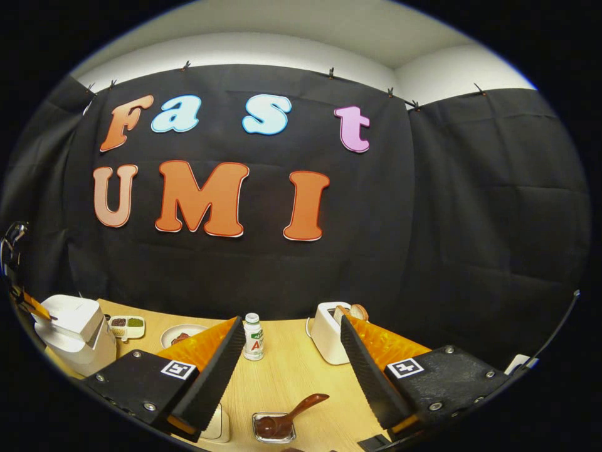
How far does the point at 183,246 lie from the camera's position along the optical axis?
669 millimetres

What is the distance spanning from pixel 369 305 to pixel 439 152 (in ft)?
3.035

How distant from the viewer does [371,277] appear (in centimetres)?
88.3

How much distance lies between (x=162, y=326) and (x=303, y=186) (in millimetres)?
828

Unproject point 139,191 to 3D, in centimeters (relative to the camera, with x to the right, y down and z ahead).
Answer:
(-63.5, -16.2, 59.1)

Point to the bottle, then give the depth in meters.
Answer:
(253, 338), 0.440 meters

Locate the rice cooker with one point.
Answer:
(73, 332)

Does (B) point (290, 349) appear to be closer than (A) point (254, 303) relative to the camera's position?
Yes

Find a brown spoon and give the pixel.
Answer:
[273, 427]

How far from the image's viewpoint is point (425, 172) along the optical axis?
0.820m

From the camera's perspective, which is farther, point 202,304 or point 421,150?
point 421,150

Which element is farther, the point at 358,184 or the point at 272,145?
the point at 358,184

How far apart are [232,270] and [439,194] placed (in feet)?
3.159

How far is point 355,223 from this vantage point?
84.0cm

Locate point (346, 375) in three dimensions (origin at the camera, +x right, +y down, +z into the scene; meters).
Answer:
(0.132, 0.464, 0.394)

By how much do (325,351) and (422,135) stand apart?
1.173m

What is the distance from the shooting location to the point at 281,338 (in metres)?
0.588

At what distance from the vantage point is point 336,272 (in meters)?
0.841

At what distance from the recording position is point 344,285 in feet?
2.815

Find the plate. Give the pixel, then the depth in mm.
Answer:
[168, 338], 449 mm

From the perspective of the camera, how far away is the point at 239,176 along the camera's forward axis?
0.697 metres
